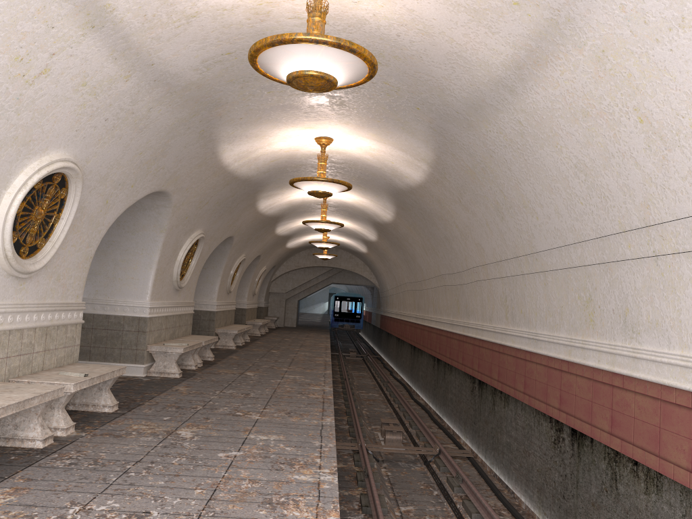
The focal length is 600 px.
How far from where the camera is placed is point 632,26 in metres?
3.68

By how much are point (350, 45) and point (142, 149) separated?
3.62 meters

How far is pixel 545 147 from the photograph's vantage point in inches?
224

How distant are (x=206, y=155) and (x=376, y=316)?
2377 centimetres

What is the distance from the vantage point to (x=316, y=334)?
25.7 meters

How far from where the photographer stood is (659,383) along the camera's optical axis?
463 centimetres

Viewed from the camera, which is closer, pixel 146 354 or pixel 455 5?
pixel 455 5

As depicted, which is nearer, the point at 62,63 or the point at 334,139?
the point at 62,63

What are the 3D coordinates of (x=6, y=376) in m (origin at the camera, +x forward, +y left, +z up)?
(5.61, 3.18, -1.09)

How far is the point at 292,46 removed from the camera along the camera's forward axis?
4.28 m

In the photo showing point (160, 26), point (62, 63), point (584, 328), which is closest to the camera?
point (62, 63)

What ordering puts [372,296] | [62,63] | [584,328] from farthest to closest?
[372,296]
[584,328]
[62,63]

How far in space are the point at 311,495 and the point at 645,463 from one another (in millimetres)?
2688

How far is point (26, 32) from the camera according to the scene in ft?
13.5

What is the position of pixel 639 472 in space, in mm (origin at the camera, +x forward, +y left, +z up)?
(5077, -2488, -1801)

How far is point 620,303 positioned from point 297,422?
12.4 ft

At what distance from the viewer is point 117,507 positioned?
12.9 ft

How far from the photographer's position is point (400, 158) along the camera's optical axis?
373 inches

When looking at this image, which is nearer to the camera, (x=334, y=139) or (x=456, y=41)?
(x=456, y=41)

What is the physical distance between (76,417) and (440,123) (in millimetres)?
5296

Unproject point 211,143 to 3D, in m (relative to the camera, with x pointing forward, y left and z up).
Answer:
(8.33, 1.86, 1.61)

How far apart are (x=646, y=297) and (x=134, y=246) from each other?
25.5ft

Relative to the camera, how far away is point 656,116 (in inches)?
158
